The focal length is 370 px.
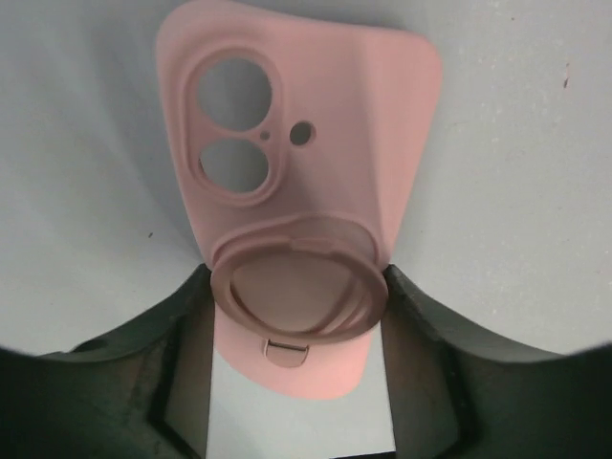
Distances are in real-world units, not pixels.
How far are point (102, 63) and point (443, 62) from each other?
10.0 cm

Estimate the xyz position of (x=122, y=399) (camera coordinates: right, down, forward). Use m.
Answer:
(-0.033, 0.030, 0.066)

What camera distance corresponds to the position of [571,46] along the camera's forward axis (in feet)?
0.346

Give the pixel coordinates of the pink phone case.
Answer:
(306, 143)

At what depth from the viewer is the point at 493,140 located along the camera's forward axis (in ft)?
0.401

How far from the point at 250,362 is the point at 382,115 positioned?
11.1 cm

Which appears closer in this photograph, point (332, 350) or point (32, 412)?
point (32, 412)

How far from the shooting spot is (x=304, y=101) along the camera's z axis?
105 mm

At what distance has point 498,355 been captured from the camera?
0.065m

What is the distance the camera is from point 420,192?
0.441 feet

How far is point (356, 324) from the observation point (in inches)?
5.33

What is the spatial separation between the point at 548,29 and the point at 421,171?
5.2 cm

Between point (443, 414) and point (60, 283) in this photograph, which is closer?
point (443, 414)

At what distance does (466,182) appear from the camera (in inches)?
5.17

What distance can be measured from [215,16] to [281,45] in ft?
0.059

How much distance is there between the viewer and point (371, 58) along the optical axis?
10.0cm

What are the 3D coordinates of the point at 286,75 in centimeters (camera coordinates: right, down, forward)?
(-0.6, -4.3, 10.1)

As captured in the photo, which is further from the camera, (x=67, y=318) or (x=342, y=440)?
(x=342, y=440)
